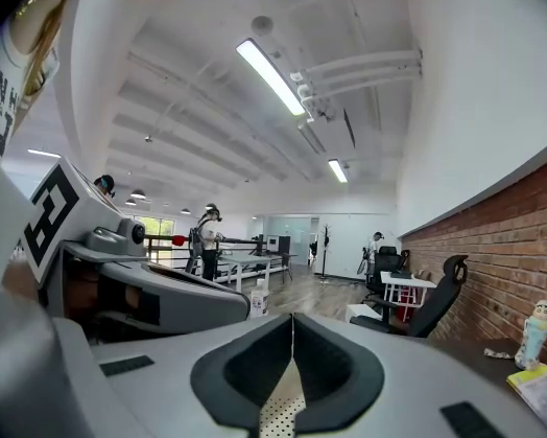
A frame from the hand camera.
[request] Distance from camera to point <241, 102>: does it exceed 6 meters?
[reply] No
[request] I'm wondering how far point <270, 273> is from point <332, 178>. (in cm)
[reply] 387.5 centimeters
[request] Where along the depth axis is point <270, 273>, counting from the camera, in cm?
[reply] 504.1 centimeters
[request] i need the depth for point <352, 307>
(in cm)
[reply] 177.7 centimeters
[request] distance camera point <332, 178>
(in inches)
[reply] 204.3 inches
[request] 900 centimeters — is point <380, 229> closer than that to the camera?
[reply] Yes
